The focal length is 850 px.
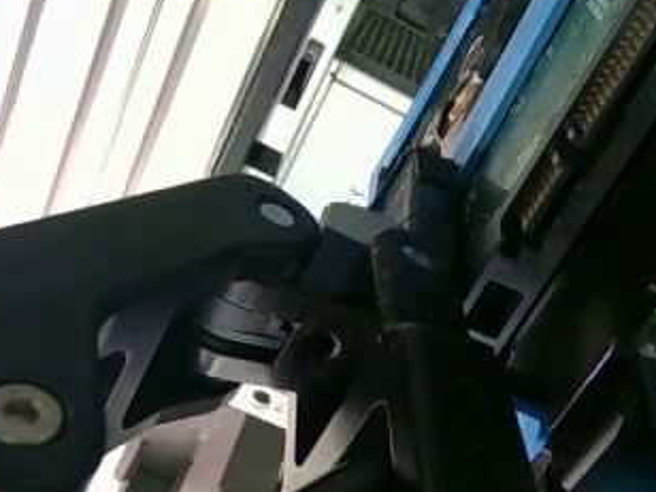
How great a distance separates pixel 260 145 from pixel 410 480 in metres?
0.254

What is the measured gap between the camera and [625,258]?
124mm

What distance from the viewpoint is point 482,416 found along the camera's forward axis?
85 mm

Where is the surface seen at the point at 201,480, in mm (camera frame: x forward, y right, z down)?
(618, -90, 169)

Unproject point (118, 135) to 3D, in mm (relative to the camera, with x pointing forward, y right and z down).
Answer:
(519, -120, -64)

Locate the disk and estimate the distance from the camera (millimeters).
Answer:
[618,58], 117 millimeters

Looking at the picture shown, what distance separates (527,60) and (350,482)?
0.314 ft

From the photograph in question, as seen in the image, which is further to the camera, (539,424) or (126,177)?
(126,177)

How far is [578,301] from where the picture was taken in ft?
0.418

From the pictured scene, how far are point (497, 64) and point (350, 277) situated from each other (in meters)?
0.073

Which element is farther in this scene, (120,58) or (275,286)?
(120,58)

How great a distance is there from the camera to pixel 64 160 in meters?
0.532

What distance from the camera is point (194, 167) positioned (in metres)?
0.520

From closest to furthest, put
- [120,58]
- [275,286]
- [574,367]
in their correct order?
[275,286]
[574,367]
[120,58]

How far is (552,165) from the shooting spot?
0.407ft

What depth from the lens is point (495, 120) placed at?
0.155 meters

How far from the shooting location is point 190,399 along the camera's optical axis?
107mm
